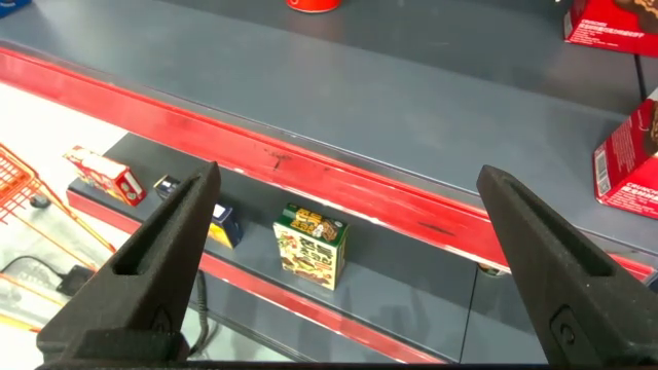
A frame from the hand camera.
Operator: What's the range from the camera to the point at <539, 35>?
Robot: Approximately 389 mm.
Operator: Guess how far the point at <337, 30> is from the lens.
Robot: Approximately 385 mm.
Operator: Need to know if the point at <455, 348> is further from the camera than the point at <166, 323>.
Robot: Yes.
Operator: Need depth of the point at <490, 183> from the camera.
Robot: Approximately 116 mm.
Operator: Depth to the point at <636, 235>, please.
Robot: Approximately 234 mm.
